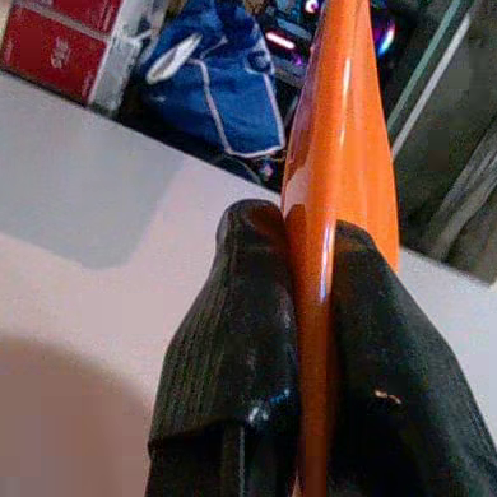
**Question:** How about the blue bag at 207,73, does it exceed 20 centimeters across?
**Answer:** Yes.

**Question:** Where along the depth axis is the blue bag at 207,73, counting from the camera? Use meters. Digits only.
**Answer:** 0.836

